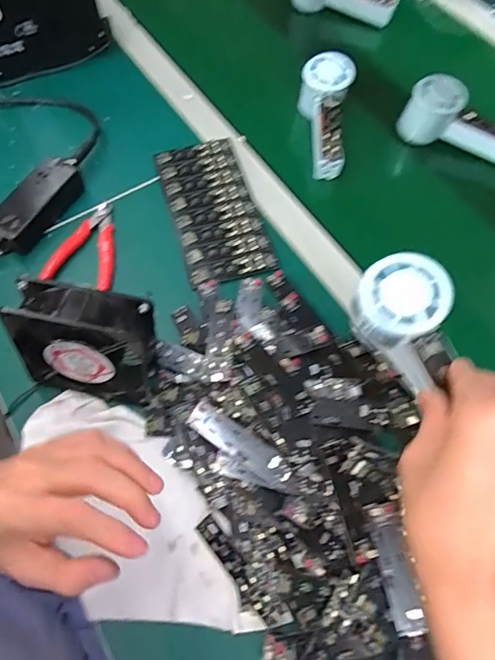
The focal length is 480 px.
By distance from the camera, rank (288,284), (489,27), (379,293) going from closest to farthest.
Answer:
(379,293), (288,284), (489,27)

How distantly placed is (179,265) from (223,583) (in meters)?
0.31

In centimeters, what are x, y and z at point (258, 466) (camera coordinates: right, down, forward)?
(0.6, 11.0, 39.6)

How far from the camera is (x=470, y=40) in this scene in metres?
0.75

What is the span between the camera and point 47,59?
64.2cm

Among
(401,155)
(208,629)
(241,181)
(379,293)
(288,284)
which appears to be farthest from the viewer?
(401,155)

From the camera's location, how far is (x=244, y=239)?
21.25 inches

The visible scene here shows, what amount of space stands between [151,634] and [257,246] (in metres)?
0.38

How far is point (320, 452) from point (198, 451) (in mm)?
104

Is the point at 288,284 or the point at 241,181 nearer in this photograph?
the point at 288,284

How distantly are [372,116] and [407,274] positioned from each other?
393 mm

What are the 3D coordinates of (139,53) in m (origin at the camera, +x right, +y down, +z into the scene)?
(-0.174, -0.441, 0.731)

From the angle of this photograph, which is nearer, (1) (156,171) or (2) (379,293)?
(2) (379,293)

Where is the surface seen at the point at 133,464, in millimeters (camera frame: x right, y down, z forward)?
(-74, 85, 300)

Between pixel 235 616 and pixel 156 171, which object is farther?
pixel 156 171

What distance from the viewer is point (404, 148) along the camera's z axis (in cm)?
65.9

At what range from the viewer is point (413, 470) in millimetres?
277

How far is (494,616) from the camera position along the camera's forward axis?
0.750ft

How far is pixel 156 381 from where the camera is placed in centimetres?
46.4

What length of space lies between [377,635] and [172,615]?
15.6cm

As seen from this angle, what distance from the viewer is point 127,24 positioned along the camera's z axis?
711 mm

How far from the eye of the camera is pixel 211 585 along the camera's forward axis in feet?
1.29

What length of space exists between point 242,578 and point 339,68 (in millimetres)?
567
